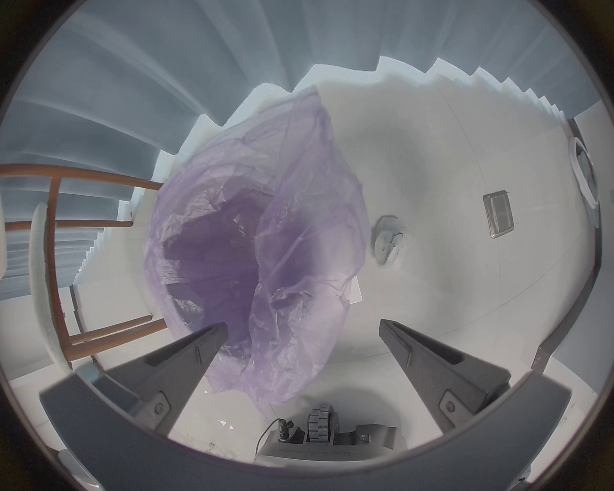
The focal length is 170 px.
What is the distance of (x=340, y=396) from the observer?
0.393 meters

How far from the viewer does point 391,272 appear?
1.187ft

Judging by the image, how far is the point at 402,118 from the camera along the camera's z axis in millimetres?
329

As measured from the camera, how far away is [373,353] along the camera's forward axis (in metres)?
0.374

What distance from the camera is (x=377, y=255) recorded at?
309 mm

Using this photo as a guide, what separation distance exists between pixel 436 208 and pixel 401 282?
0.653 feet

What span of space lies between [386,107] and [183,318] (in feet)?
2.034

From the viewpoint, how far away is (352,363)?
15.15 inches

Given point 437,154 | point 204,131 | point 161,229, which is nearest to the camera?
point 161,229

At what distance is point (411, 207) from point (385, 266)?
0.173 metres

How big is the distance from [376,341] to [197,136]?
0.817 meters

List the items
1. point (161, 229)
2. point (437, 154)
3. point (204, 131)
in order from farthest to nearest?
1. point (204, 131)
2. point (437, 154)
3. point (161, 229)

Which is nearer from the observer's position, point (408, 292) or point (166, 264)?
point (166, 264)

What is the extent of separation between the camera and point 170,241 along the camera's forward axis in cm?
17.6

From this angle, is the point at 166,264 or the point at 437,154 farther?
the point at 437,154

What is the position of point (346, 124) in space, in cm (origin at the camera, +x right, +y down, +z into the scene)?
(10.2, -30.9, 35.8)

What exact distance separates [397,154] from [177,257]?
1.597 ft

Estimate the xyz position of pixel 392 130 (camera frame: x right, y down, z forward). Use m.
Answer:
(0.216, -0.291, 0.339)

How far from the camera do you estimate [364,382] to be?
0.378m

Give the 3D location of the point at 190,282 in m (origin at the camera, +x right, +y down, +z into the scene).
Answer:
(-0.164, 0.052, 0.203)

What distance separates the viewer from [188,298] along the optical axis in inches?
7.76

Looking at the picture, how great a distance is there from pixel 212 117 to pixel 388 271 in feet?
1.972

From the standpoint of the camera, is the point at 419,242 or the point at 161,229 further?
the point at 419,242
